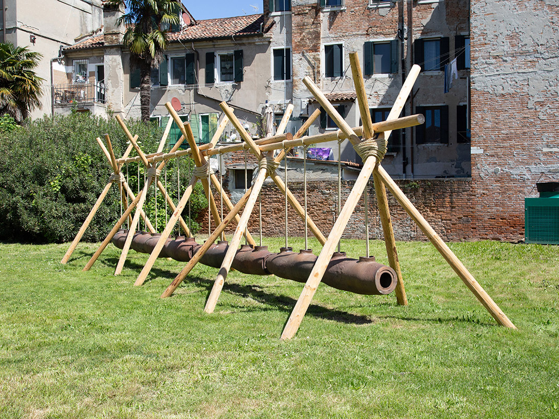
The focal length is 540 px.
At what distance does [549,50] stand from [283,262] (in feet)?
53.3

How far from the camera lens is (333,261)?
736cm

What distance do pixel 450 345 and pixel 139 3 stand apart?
1003 inches

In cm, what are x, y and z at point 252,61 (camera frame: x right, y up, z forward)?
(-145, 804, 2925)

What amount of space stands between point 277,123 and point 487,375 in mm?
24026

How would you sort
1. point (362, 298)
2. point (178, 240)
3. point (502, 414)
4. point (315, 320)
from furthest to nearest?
point (178, 240), point (362, 298), point (315, 320), point (502, 414)

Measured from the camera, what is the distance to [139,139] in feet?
76.3

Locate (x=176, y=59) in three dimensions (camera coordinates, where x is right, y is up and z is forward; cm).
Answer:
(-582, 848, 3066)

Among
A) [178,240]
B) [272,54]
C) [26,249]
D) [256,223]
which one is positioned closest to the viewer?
[178,240]

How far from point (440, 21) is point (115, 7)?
1736 cm

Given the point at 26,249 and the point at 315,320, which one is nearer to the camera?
the point at 315,320

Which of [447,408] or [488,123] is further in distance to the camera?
[488,123]

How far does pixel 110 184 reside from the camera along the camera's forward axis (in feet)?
46.3

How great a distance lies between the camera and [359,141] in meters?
7.39

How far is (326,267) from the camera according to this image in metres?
6.96

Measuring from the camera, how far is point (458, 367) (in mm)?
5226

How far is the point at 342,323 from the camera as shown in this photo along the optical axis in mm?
7203

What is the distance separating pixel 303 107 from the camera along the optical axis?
27937 millimetres

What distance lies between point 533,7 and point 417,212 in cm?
1615

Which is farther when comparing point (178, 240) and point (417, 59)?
point (417, 59)

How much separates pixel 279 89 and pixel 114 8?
10597 mm

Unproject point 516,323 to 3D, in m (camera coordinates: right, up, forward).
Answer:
(3.10, -1.50, 7.07)

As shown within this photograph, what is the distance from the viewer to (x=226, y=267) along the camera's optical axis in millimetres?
8414
